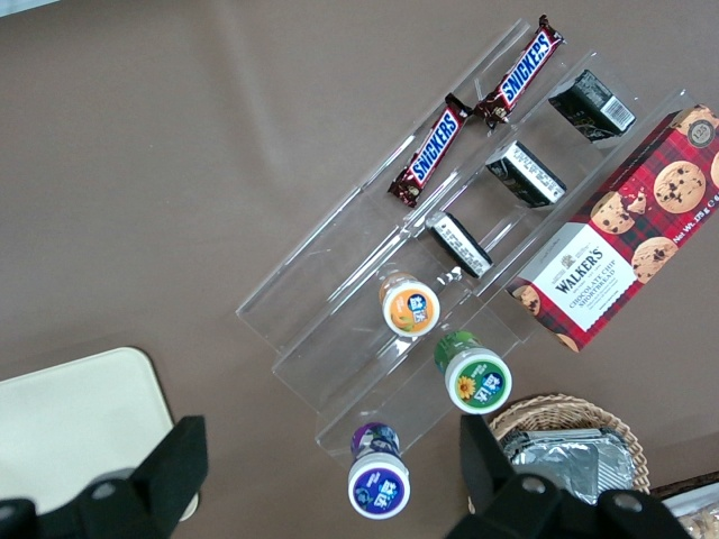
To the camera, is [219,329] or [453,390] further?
[219,329]

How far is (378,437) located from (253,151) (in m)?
0.366

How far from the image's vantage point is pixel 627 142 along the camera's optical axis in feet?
1.678

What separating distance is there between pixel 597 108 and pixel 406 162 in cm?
21.9

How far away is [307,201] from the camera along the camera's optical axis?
1.849 ft

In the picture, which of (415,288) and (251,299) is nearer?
(415,288)

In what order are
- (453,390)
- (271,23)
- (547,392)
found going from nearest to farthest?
(453,390)
(271,23)
(547,392)

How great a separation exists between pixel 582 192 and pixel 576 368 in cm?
23.2

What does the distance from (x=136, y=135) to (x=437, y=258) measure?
0.400m

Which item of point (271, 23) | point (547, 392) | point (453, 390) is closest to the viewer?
point (453, 390)

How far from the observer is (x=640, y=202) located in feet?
1.308

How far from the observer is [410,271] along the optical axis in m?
0.568

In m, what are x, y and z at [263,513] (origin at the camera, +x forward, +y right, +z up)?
(0.603, -0.138, -0.333)

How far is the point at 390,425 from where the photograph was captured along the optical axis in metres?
0.566

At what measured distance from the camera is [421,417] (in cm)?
57.0

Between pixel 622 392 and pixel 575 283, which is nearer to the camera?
pixel 575 283

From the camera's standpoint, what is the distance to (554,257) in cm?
40.3

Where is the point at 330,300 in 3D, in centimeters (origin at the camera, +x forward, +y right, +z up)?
(57.2, -4.5, -4.4)

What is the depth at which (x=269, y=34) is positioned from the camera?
540mm

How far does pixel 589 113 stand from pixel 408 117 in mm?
213

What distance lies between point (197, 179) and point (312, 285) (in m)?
0.195

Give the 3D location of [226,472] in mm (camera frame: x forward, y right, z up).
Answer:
(594, -186, -274)

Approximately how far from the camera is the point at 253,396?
0.586m
